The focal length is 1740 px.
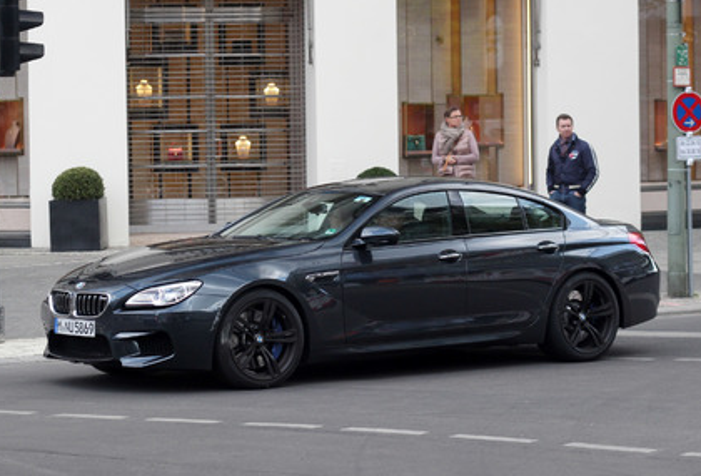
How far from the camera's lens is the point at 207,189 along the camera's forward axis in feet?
80.2

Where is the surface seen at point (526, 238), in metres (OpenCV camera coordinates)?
(1.33, 0.00, 13.11)

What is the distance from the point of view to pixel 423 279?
12427 millimetres

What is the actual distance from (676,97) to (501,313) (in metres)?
6.15

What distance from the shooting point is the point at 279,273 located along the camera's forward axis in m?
11.7

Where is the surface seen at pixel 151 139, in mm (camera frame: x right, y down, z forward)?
(-2800, -1382, 24352)

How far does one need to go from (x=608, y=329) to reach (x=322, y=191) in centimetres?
246

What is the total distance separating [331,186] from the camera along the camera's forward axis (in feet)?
43.6

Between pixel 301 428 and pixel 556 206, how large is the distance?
4235mm

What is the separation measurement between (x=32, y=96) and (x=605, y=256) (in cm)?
1234

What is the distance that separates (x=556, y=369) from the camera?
1288 cm

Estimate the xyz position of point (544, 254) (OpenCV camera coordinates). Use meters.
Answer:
(1.46, 0.13, 13.10)

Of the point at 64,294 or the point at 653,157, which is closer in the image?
the point at 64,294

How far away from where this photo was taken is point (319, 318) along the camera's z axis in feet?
39.1

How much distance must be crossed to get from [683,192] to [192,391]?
8217 mm

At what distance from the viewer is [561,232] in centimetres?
1333

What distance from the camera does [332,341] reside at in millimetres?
12014

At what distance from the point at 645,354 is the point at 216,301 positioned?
4020mm

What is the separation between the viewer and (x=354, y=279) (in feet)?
39.6

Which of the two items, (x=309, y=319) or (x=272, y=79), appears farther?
(x=272, y=79)

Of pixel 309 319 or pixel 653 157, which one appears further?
pixel 653 157
